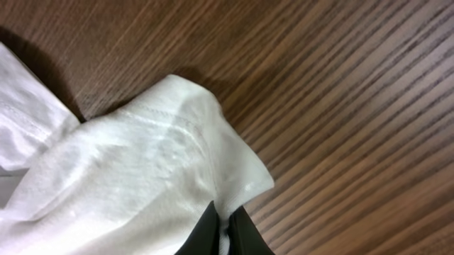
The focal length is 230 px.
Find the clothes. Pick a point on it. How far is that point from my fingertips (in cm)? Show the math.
Where the fingertips would meet: pixel (224, 211), depth ≈ 9.5 cm
Clothes: pixel (142, 156), depth ≈ 12.3 cm
Forward = object depth - fingertip depth = 12.3 - 9.5 = 2.8 cm
Right of the fingertips ≈ -4.4 cm
Down from the fingertips ≈ -1.9 cm
Total distance = √(forward² + right² + down²) = √(2.8² + (-4.4)² + (-1.9)²) = 5.6 cm
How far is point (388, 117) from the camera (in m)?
0.113
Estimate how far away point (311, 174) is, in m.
0.126
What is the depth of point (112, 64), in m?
0.114
